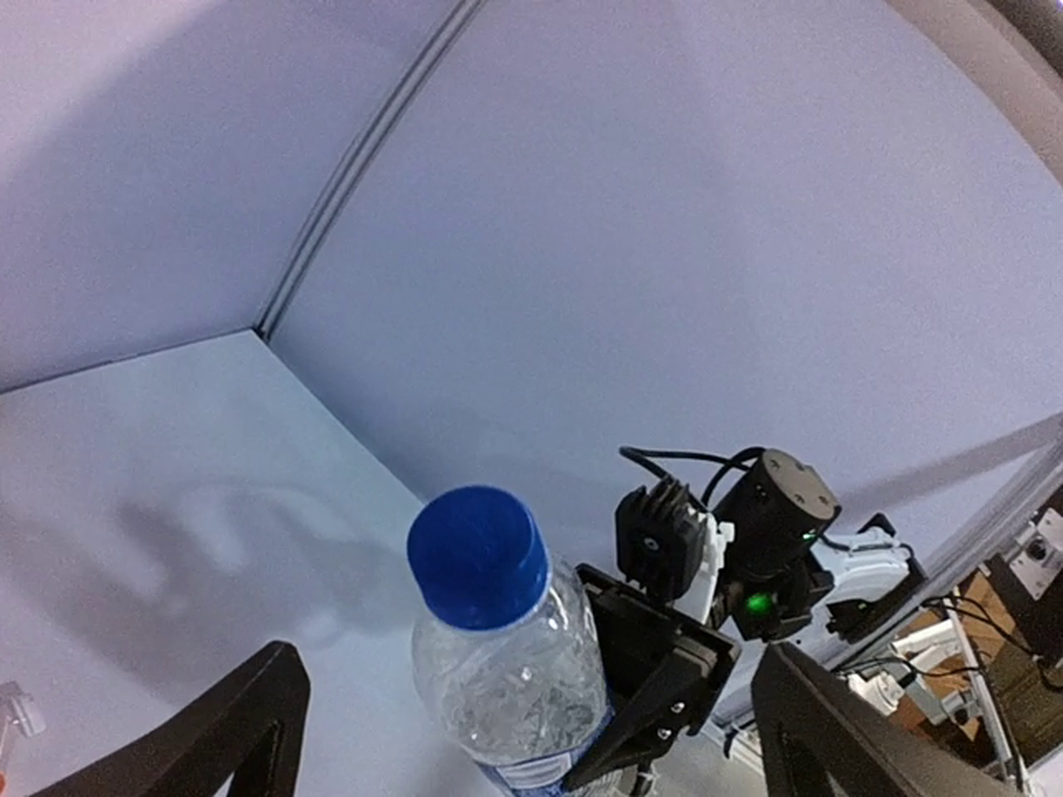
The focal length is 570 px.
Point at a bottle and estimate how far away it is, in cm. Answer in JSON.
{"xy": [507, 656], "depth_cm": 13.2}
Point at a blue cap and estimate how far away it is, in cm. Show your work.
Pixel: (474, 543)
Edges: (451, 492), (506, 624)
Size in pixels = √((506 − 451)² + (624 − 492)²) = 143 px
Real size ≈ 3.3 cm
Distance from the camera = focal length × real size ÷ size in pixels = 570 × 3.3 ÷ 143 = 13.2 cm
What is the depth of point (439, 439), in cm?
82.0
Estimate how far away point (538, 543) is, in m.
0.12
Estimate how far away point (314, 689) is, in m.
0.47
